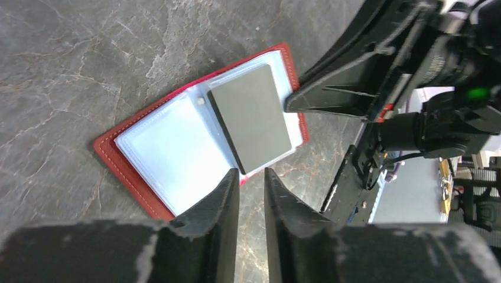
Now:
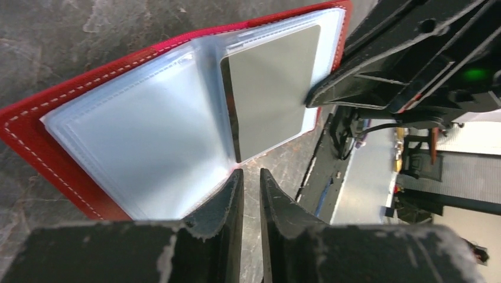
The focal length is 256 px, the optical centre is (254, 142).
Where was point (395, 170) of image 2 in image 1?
[444, 212]
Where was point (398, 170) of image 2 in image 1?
[447, 211]
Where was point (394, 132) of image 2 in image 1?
[438, 170]
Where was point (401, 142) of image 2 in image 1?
[447, 181]
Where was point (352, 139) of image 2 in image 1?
[379, 171]
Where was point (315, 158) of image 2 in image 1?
[336, 185]
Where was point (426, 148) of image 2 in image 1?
[496, 195]
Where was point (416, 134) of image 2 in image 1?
[482, 179]
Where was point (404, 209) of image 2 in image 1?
hidden
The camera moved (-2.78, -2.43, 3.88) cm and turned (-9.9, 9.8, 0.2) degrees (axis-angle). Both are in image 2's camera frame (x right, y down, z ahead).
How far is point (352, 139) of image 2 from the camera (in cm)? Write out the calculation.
In image 1: (379, 171)
Lens distortion: small
With the camera's turn undone = (379, 171) rotated by (9.9, -9.8, -0.2) degrees = (328, 126)
Disparity in x = 328 - 352 = -24 px
Pixels from centre = 328 - 254 = 74 px
Depth = (focal length * move right - pixels from centre * move ahead) / disparity = (256 * (-2.78) - 74 * 3.88) / (-24) = (-711.68 - 287.12) / (-24) = -998.8 / (-24) = 41.6 cm
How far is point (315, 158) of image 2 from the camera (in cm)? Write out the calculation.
In image 1: (336, 185)
Lens distortion: small
With the camera's turn undone = (336, 185) rotated by (9.9, -9.8, -0.2) degrees = (289, 139)
Disparity in x = 289 - 315 = -26 px
Pixels from centre = 289 - 254 = 35 px
Depth = (focal length * move right - pixels from centre * move ahead) / disparity = (256 * (-2.78) - 35 * 3.88) / (-26) = (-711.68 - 135.8) / (-26) = -847.48 / (-26) = 32.6 cm
